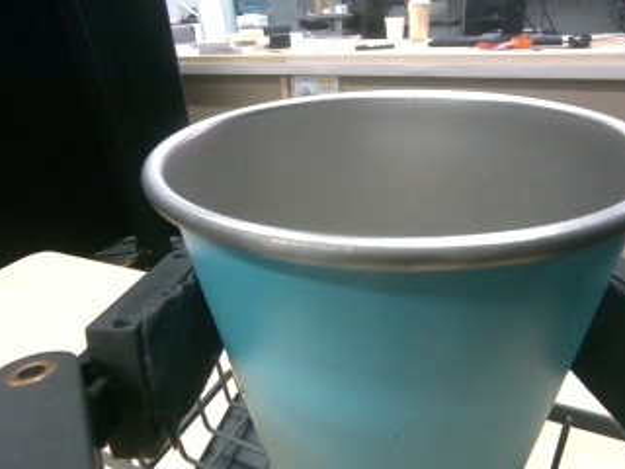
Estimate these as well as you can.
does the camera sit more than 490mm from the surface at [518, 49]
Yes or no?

yes

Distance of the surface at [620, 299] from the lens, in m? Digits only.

0.07

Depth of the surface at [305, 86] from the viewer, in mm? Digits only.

1475

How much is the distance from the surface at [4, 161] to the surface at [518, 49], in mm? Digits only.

1462

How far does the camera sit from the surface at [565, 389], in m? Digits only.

0.29

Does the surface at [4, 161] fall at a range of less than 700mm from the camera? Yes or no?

no

